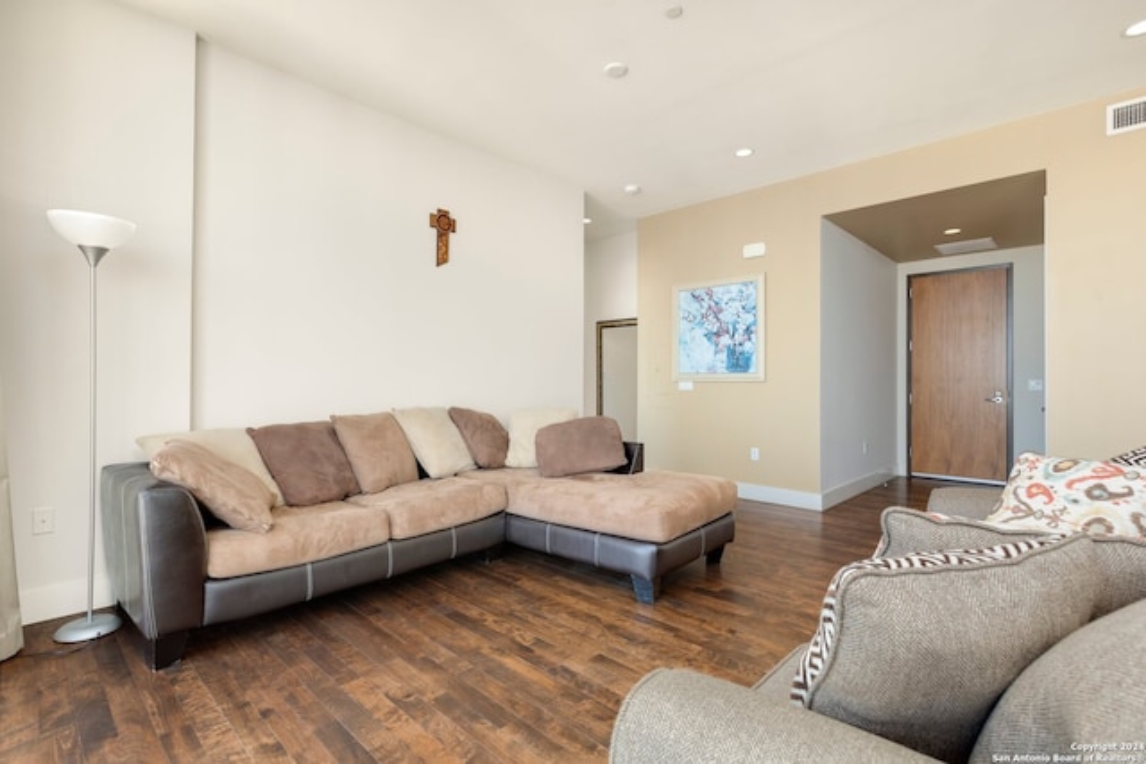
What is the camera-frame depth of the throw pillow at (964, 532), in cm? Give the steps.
Edge pixels: (880, 535), (1054, 535)
Real size across the line of sight ≈ 32.6 cm
Size in pixels = 1054 - 880 = 174 px
Focal length ≈ 530 px
Distance = focal length · real size / size in pixels = 530 · 32.6 / 174 = 99.3 cm
